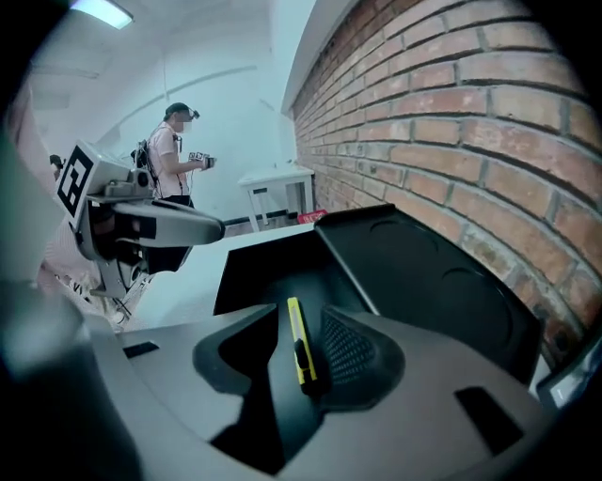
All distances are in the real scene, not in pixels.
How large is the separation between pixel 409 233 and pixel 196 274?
0.355m

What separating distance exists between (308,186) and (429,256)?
3.474ft

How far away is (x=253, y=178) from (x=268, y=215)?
107.6cm

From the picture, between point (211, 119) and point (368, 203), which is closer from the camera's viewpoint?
point (368, 203)

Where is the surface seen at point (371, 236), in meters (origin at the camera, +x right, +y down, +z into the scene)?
(0.078, -0.002, 0.152)

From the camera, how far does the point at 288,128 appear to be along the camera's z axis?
4.734 ft

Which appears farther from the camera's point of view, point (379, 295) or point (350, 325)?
point (379, 295)

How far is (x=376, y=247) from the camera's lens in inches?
5.33

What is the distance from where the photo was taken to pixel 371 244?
140 mm

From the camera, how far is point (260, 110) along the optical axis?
1.336 metres

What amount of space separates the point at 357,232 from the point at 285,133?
6.037ft

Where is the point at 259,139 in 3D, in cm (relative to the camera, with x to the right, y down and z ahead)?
(-55.3, -124.1, 153.0)

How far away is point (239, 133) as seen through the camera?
57.20 inches

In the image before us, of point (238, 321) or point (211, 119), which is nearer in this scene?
point (238, 321)

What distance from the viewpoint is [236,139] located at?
1485 mm

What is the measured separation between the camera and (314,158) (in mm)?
957

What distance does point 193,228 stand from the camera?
0.106m

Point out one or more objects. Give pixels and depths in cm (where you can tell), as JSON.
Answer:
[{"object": "open black box", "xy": [254, 272], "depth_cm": 19.7}, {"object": "utility knife", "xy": [298, 352]}]
